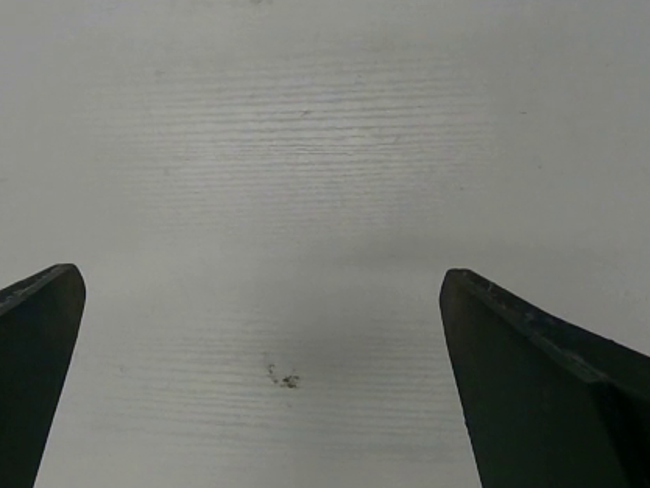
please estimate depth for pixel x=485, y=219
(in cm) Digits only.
29.1
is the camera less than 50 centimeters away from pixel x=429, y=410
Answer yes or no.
yes
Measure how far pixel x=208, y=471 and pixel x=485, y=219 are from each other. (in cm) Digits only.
18.2
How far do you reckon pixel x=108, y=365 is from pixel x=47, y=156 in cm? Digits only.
10.9
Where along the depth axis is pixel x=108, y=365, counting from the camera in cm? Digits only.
29.9
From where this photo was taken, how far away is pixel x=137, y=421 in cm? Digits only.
30.1
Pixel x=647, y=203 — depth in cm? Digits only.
28.9
